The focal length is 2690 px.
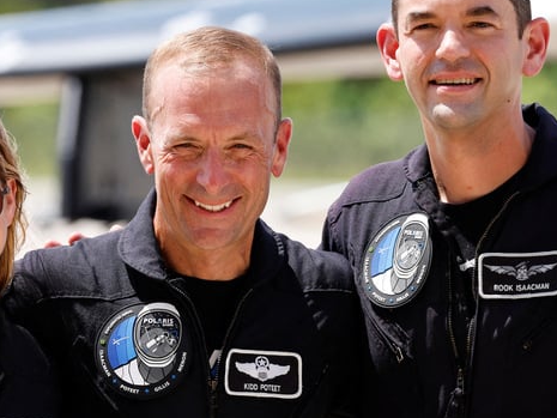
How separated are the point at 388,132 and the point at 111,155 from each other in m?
55.0

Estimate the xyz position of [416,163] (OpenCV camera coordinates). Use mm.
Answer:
(378, -125, 7376)

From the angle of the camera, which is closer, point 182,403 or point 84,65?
point 182,403

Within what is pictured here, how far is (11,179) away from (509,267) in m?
1.28

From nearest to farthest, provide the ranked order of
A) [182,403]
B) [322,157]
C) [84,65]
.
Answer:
[182,403], [84,65], [322,157]

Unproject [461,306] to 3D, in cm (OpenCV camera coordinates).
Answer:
(47, 25, 689)

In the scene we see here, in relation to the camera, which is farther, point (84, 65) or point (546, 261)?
point (84, 65)

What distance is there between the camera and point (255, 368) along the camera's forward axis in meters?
6.66

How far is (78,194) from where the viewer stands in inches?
926

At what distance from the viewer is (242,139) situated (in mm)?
6656

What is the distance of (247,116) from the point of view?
21.8 feet

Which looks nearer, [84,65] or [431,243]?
[431,243]

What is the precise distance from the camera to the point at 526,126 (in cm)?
731

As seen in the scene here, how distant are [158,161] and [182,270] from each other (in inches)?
12.8

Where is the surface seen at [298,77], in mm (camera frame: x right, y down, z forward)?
(197, -1275, 26059)

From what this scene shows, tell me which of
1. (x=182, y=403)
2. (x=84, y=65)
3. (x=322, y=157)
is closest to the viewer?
(x=182, y=403)

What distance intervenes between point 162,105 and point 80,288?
0.55 m

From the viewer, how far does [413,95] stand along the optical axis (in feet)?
23.4

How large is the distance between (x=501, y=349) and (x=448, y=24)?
0.85m

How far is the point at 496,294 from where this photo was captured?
6.81 m

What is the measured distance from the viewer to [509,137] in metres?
7.06

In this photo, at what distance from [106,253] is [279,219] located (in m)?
31.5

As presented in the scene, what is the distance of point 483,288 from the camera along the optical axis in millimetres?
6828
